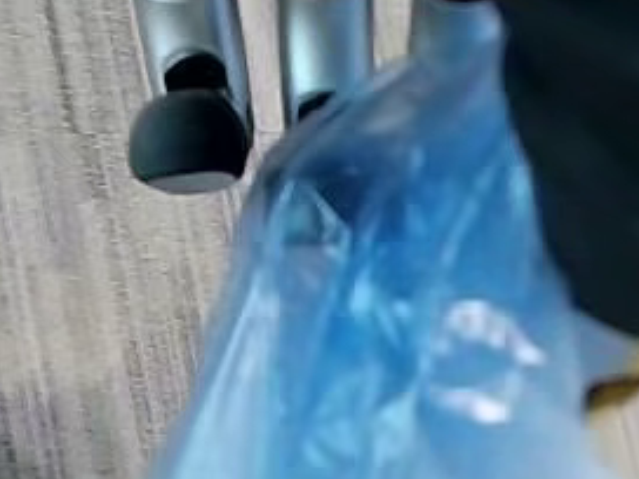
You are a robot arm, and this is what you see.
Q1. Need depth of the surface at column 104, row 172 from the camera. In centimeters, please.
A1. about 60.6 centimeters

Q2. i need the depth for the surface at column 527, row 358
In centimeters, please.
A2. about 10.0 centimeters

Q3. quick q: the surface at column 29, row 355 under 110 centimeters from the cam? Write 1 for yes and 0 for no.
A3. 1

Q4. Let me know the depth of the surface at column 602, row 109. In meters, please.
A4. about 0.065 meters

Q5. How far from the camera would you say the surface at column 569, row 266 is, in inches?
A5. about 3.4 inches

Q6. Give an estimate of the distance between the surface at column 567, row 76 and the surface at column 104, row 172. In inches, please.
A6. about 22.5 inches

